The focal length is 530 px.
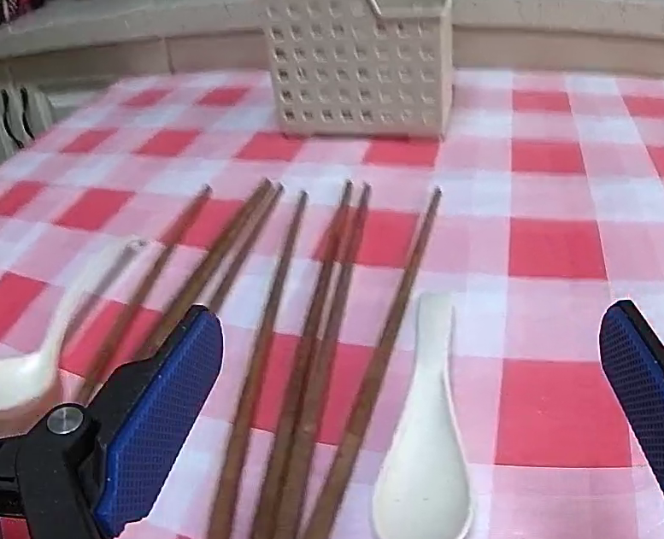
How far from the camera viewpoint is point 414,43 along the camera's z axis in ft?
1.16

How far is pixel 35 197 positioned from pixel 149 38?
316 mm

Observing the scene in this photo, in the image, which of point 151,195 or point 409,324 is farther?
point 151,195

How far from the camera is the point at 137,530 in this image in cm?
18.7

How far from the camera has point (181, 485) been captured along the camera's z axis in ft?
0.66

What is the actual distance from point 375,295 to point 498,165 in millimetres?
159

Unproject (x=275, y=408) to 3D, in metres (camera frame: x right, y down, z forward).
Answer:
(-0.026, 0.062, 0.229)

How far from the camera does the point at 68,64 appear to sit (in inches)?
27.92

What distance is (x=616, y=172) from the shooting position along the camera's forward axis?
0.34m

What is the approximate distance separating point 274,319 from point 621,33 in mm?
452

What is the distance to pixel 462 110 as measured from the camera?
1.477 feet

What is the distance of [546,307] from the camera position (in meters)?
0.25

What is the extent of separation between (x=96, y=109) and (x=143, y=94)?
0.06m

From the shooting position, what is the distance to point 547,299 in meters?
0.26

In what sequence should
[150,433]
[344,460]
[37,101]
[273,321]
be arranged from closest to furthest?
[150,433] < [344,460] < [273,321] < [37,101]

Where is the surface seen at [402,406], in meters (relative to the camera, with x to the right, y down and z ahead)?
(0.028, 0.059, 0.220)

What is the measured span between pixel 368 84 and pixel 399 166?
69mm

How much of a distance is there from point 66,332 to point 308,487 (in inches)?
6.83

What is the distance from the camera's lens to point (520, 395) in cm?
21.5

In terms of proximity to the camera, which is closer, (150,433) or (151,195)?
(150,433)

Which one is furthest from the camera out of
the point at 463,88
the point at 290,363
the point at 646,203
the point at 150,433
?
the point at 463,88

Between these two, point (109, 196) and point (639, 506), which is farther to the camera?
point (109, 196)

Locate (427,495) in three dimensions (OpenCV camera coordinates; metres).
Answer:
(0.032, 0.085, 0.181)
